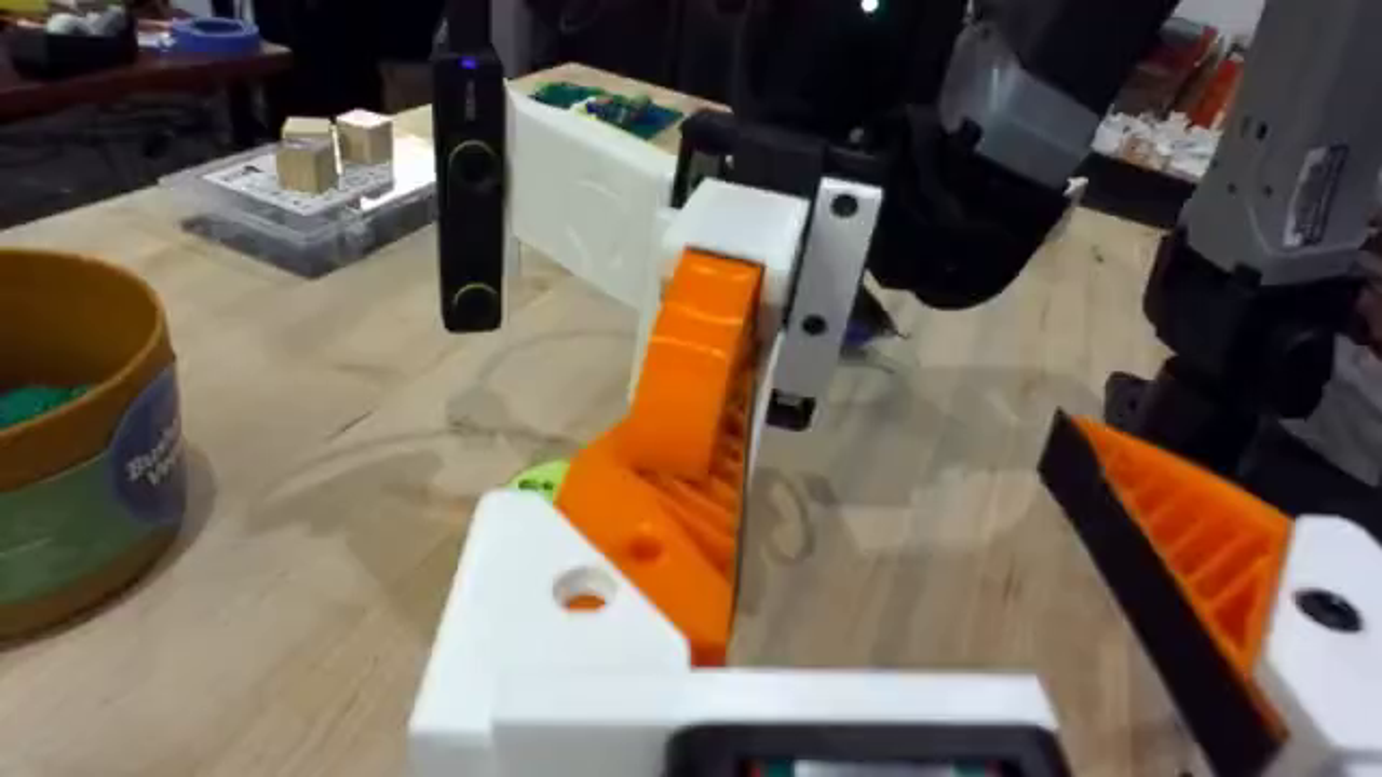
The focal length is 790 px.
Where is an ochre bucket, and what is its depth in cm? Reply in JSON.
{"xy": [78, 452], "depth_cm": 26.0}
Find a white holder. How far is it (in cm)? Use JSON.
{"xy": [549, 626], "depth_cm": 10.0}
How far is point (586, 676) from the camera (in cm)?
8.9
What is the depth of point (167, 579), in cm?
31.7
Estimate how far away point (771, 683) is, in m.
0.088
